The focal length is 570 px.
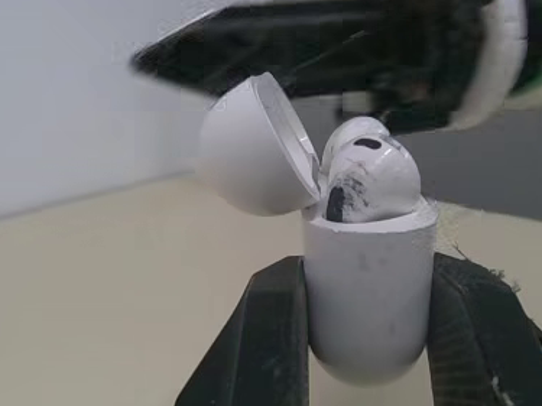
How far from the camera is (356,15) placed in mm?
165

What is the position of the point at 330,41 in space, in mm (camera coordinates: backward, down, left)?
(-164, -46, -17)

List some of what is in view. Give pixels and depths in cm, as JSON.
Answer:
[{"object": "lid", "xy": [250, 150], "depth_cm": 8.4}, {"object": "white earbud case", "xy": [364, 299], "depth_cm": 8.1}]

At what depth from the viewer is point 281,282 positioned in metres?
0.085

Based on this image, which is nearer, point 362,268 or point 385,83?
point 362,268

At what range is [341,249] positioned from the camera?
80 millimetres

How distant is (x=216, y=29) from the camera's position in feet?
0.490

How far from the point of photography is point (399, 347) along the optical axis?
0.271 feet

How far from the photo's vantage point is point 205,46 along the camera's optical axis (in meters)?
0.151

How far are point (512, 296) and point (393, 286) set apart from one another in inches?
0.64

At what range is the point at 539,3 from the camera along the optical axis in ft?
0.616

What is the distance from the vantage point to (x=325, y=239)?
0.082 metres

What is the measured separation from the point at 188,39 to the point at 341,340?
9.6 centimetres

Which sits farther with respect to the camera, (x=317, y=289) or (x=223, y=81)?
(x=223, y=81)

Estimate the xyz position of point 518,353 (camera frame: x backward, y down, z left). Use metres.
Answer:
(-0.064, 0.018, -0.029)

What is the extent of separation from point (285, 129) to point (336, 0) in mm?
96

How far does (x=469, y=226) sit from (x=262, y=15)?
0.546 metres
